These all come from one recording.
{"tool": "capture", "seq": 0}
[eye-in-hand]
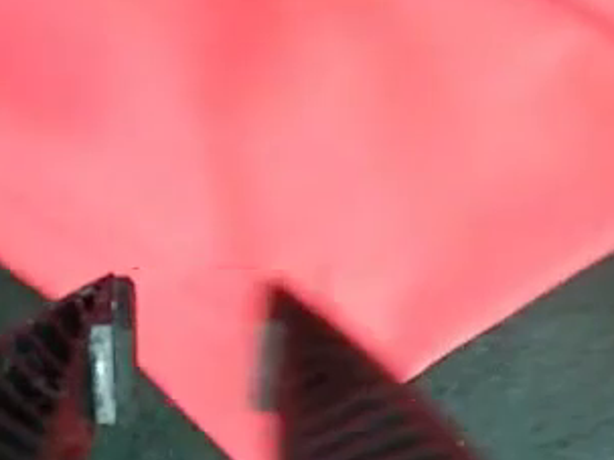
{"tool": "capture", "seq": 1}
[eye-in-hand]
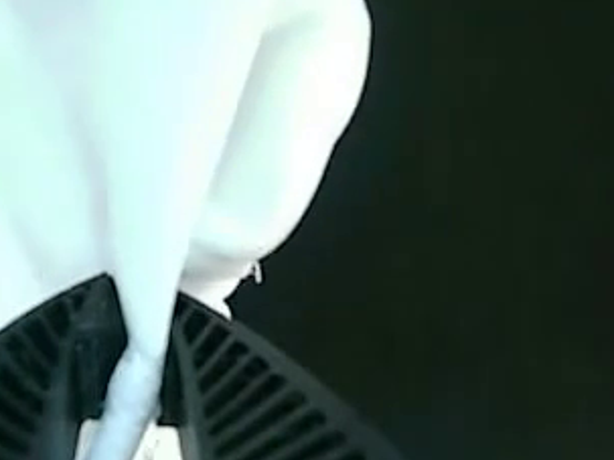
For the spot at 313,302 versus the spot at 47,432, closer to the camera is the spot at 47,432.
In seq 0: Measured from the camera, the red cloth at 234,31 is fourteen centimetres away.
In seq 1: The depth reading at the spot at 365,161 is twenty-four centimetres.
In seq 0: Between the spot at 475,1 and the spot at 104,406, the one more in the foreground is the spot at 104,406.
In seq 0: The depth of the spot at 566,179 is seventeen centimetres.
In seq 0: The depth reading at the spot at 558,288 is eighteen centimetres.
